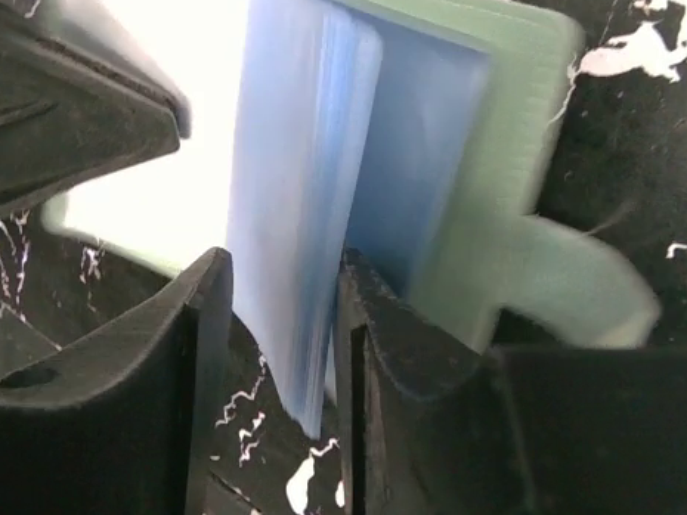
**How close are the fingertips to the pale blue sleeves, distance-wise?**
0.017 m

